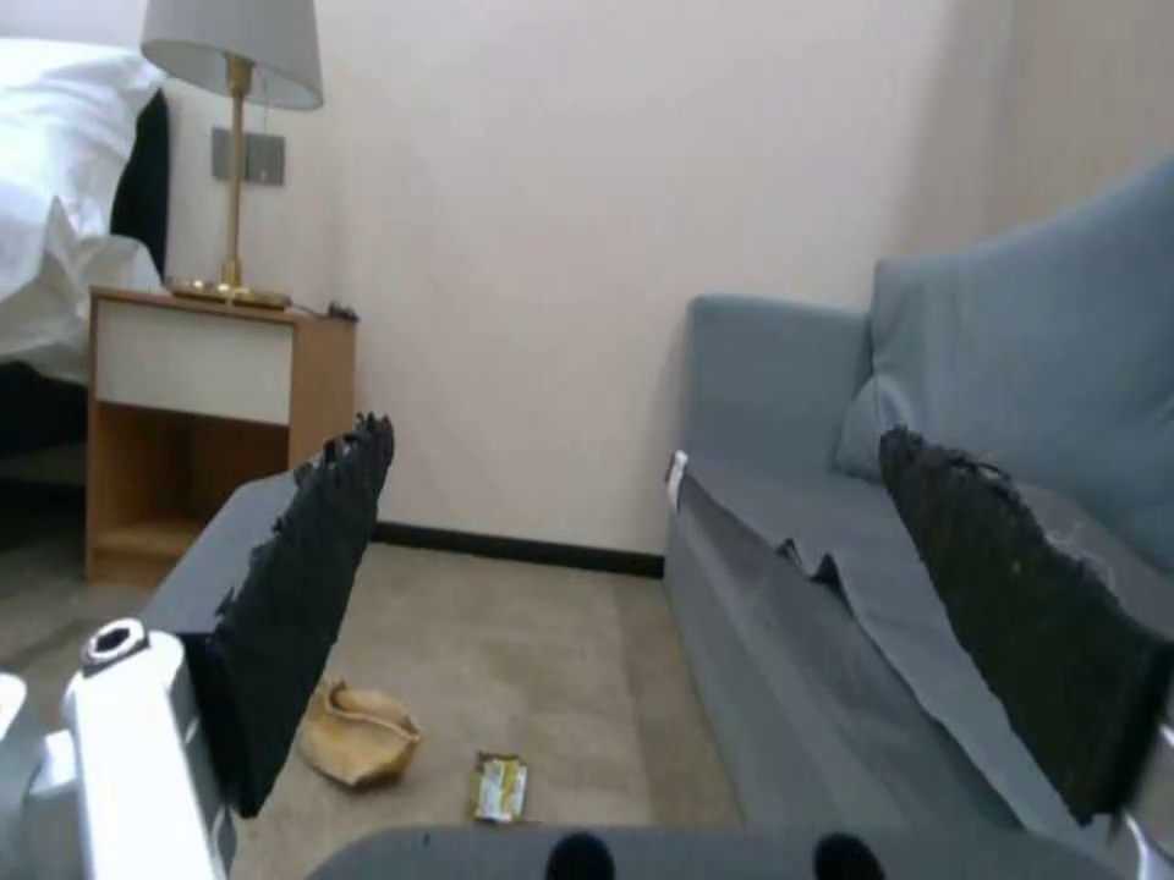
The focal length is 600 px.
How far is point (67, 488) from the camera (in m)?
1.547
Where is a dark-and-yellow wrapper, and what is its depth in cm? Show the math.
Pixel: (502, 787)
Opposite edges: (471, 785), (526, 791)
Span in pixels = √((526 − 471)² + (791 − 785)²) = 55 px
True span ≈ 7.4 cm
Depth = focal length × true span ÷ span in pixels = 600 × 7.4 ÷ 55 = 80.7 cm
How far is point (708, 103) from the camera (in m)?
1.524
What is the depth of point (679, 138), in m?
1.533
